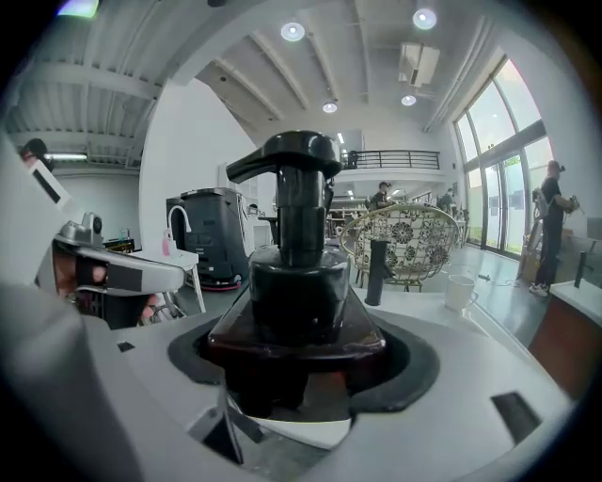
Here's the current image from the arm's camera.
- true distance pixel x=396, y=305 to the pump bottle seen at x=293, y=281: 413 mm.
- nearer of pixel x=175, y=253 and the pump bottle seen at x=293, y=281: The pump bottle seen at x=293, y=281.
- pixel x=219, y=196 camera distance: 1239 mm.
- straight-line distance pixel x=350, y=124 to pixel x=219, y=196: 6089 mm.
